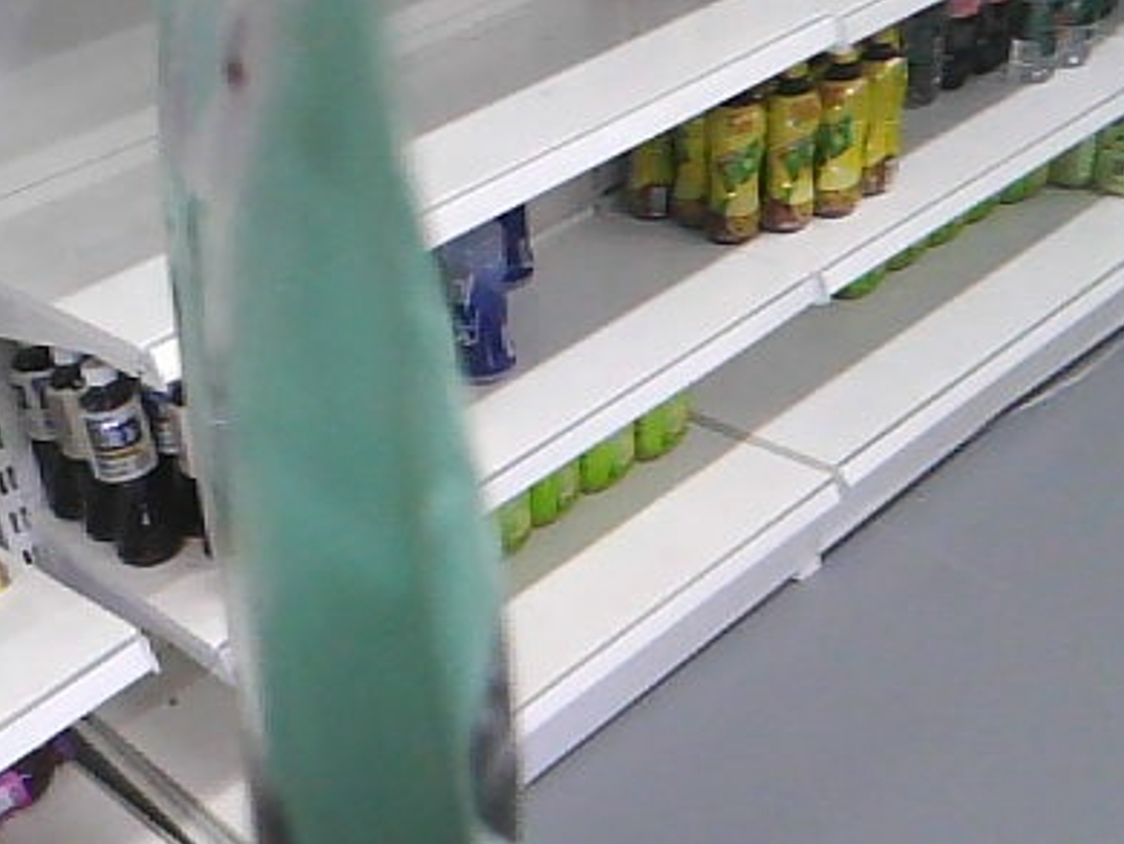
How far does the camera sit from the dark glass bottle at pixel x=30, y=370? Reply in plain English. I'd say 1.327 meters.
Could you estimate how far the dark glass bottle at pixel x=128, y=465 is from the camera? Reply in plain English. About 1.283 meters.
